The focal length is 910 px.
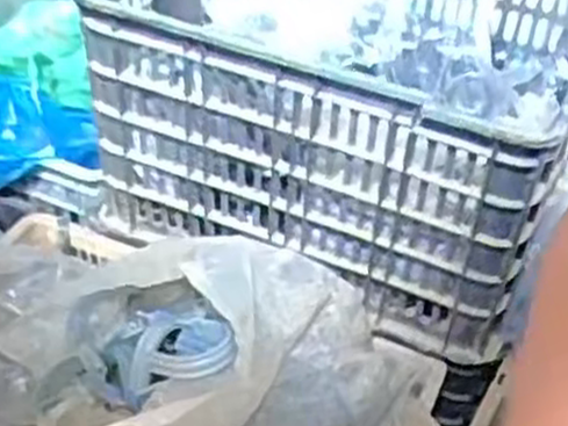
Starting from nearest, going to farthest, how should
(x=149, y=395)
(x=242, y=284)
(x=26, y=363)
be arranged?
1. (x=242, y=284)
2. (x=149, y=395)
3. (x=26, y=363)

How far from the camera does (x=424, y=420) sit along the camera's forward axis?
81.4 centimetres

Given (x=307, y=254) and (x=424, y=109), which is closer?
(x=424, y=109)

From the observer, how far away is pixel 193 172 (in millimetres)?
882

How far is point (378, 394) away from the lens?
0.806 m

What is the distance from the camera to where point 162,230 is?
972 mm

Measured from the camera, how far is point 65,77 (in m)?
1.263

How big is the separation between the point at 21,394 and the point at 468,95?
1.699 feet

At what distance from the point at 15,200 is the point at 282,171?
1.419 ft

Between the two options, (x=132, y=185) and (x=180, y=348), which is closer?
(x=180, y=348)

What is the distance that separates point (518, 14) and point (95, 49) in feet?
1.494

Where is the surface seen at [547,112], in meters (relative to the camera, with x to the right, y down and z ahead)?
(0.280, -0.107, 0.945)

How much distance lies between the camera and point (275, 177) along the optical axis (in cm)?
84.6

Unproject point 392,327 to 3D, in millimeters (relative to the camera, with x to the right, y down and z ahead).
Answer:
(107, 113, 887)

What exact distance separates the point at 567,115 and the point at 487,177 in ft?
0.277

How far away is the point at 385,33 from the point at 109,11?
28.5 cm

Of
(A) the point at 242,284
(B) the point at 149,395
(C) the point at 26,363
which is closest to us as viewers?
(A) the point at 242,284

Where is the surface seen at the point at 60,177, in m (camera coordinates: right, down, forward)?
(-0.254, -0.041, 1.073)

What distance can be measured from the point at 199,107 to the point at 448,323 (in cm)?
30.7

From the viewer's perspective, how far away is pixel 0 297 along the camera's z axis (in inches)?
36.08

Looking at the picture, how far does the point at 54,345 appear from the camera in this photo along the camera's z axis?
35.12 inches

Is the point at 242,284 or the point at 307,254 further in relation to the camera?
the point at 307,254

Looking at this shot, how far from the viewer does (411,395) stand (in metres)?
0.834
